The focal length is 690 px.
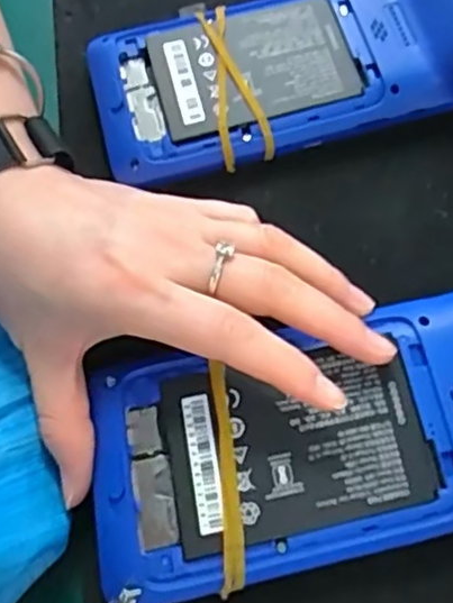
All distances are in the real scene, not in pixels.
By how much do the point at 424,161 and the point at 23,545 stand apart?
0.720 feet

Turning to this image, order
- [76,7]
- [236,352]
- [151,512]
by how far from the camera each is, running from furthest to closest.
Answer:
1. [76,7]
2. [151,512]
3. [236,352]

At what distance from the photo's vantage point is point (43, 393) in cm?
26.2

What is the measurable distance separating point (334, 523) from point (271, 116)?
161 mm

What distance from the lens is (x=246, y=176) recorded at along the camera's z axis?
12.08 inches

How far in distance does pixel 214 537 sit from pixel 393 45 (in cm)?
21.6

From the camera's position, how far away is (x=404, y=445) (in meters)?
0.261

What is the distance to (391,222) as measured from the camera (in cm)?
30.4

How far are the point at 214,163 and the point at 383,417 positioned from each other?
126 mm

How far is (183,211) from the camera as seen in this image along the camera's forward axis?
274mm

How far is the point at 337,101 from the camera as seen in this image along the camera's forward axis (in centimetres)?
29.5

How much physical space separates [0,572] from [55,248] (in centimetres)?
9.9

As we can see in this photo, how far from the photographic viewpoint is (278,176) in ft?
1.014

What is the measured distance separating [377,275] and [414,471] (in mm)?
81

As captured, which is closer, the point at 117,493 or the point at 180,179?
the point at 117,493

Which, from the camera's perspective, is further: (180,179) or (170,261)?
(180,179)

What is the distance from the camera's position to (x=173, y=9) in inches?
13.02

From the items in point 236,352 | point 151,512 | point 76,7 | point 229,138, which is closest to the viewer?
point 236,352

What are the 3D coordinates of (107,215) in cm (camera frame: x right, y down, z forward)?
(-4.4, -3.3, 25.7)

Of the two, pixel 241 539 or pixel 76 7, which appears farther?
pixel 76 7

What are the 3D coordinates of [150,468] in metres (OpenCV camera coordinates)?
(-0.026, 0.057, 0.267)

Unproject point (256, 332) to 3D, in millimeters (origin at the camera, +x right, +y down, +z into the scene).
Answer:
(11, 9, 242)

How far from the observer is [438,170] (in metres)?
0.308
